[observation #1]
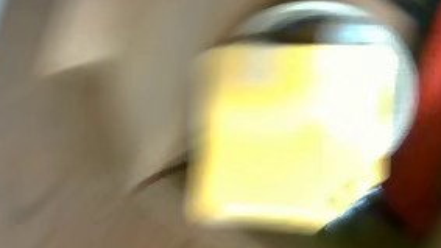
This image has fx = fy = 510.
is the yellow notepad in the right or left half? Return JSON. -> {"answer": "right"}
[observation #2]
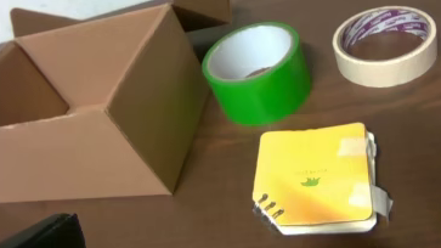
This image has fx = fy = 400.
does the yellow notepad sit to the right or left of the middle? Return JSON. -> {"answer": "right"}
